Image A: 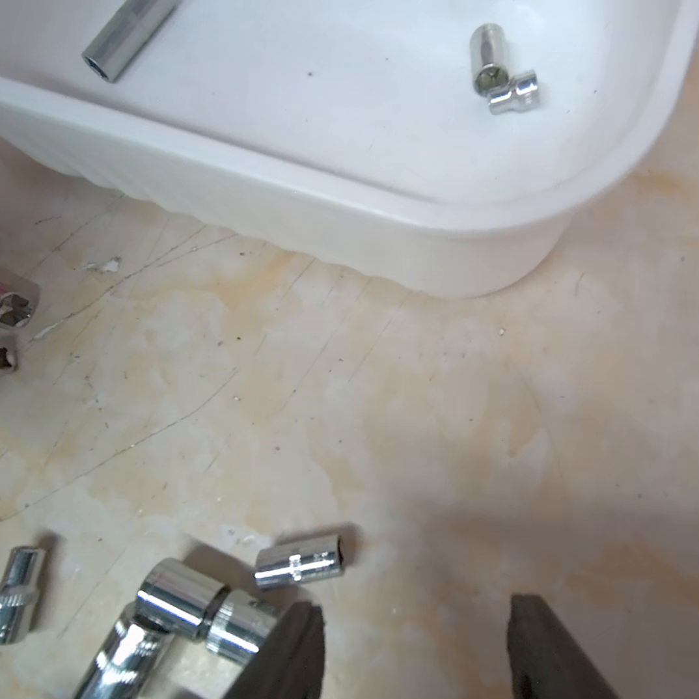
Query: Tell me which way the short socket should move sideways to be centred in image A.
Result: Right.
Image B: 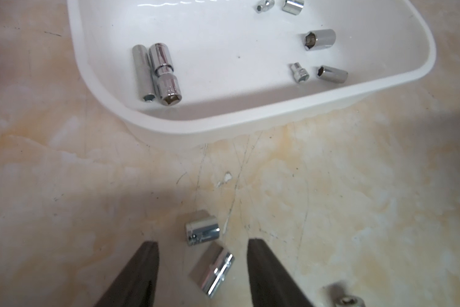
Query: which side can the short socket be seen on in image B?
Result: Right.
